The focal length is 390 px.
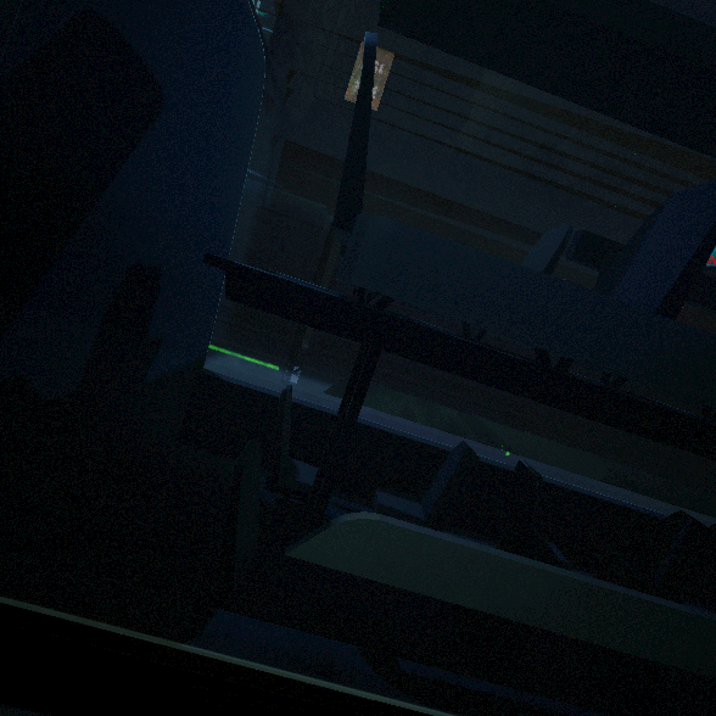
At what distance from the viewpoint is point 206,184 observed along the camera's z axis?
2592mm

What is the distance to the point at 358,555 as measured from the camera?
55.3 inches

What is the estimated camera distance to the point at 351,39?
32179 mm

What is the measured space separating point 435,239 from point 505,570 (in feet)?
3.96

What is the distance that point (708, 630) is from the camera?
1497 millimetres

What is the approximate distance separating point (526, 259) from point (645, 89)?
1211mm

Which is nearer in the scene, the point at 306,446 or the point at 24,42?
the point at 24,42

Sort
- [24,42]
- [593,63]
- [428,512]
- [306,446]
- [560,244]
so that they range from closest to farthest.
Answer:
[24,42]
[593,63]
[560,244]
[428,512]
[306,446]

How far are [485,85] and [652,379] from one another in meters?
82.5

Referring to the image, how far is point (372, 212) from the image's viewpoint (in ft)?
79.7

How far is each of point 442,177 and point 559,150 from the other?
16.4 metres

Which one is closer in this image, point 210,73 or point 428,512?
point 210,73

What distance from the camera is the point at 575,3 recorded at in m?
1.87

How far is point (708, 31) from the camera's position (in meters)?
1.93

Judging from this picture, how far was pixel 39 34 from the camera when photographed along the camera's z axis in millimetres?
1162

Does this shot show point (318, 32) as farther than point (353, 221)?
Yes

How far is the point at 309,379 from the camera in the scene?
7954mm

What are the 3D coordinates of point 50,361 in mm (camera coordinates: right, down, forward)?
(-1322, 13, 1663)

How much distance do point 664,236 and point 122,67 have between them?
240cm

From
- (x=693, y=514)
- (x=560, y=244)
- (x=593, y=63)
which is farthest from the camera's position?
(x=693, y=514)

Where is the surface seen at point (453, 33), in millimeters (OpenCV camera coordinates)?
(553, -1889, 2271)

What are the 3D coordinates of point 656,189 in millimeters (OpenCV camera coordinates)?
(26568, -15019, 34885)

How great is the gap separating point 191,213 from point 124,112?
2.98ft
